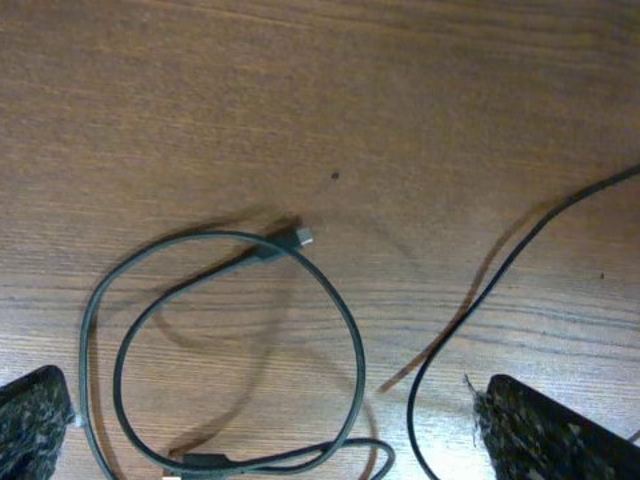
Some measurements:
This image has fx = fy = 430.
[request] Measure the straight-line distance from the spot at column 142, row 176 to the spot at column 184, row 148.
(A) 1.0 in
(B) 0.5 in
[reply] A
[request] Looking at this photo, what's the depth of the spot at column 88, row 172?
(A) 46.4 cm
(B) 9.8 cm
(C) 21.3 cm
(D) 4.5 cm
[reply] C
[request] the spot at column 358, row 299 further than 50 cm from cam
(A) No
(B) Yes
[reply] A
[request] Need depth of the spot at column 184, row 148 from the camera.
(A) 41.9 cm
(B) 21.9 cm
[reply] B
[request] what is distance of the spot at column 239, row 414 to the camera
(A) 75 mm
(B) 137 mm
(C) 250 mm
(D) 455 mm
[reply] C
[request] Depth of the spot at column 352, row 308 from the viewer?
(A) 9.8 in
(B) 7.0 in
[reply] A
